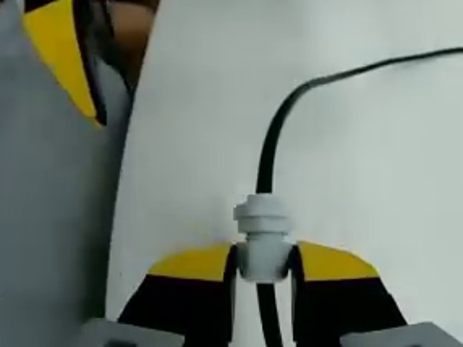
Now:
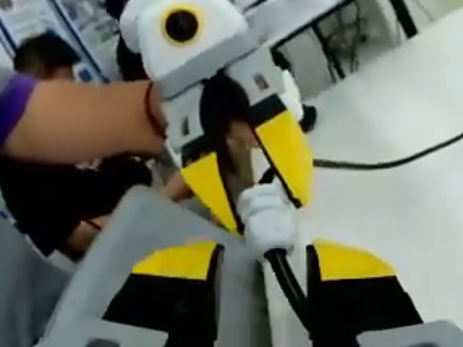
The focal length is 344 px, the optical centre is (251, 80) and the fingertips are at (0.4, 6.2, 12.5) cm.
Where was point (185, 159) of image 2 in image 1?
out of view
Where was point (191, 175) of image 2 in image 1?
[35, 23]
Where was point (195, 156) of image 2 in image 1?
out of view
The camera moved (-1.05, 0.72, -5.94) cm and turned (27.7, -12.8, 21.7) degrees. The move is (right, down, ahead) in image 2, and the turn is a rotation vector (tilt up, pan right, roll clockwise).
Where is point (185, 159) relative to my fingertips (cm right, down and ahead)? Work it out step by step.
In image 1: out of view, so can't triangulate
Depth ≈ 20.4 cm
Right of the camera ≈ -4.1 cm
Down from the camera ≈ 4.8 cm
Offset = (right, down, depth) - fingertips = (-4.1, 4.8, 20.4) - (0.4, 6.2, 12.5) = (-4.5, -1.4, 7.9) cm
Would the fingertips close on that exact spot? no
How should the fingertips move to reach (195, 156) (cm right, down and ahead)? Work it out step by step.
In image 1: out of view, so can't triangulate
Depth ≈ 20.3 cm
Right of the camera = (x - centre x) × depth / focal length = (195 - 251) × 20.3 / 344 = -3.3 cm
Down from the camera = (y - centre y) × depth / focal length = (156 - 80) × 20.3 / 344 = 4.5 cm
Offset = (right, down, depth) - fingertips = (-3.3, 4.5, 20.3) - (0.4, 6.2, 12.5) = (-3.7, -1.7, 7.8) cm
Would the fingertips close on that exact spot? no
